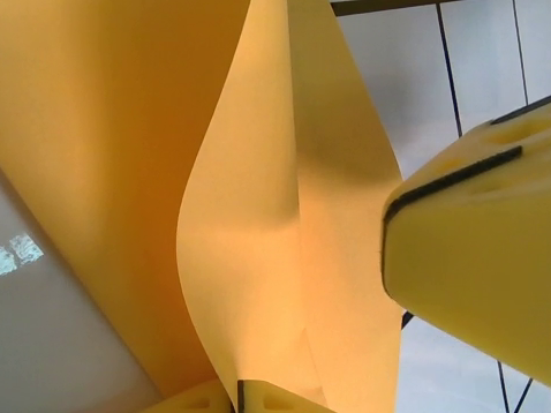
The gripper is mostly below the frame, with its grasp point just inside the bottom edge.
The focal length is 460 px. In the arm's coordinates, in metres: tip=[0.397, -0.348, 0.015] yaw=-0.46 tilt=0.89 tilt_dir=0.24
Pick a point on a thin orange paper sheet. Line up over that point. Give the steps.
Thin orange paper sheet: at (175, 111)
Where the gripper would land: (219, 398)
Offset right in the picture ≈ -0.015 m
Offset up in the picture ≈ 0.058 m
Picture right, in the arm's axes = (cos(yaw), sin(yaw)) = (cos(-0.46), sin(-0.46)) = (0.896, -0.444)
Picture up, in the arm's axes = (-sin(yaw), cos(yaw)) = (0.444, 0.896)
Move = offset right × picture right + offset up × picture up = -0.015 × (0.896, -0.444) + 0.058 × (0.444, 0.896) = (0.012, 0.059) m
Goal = tip + move = (0.397, -0.348) + (0.012, 0.059) = (0.409, -0.289) m
Length of the move = √(0.012² + 0.059²) = 0.060 m
Lined up before moving (within 0.02 m)? 0.060 ≥ 0.02, so no
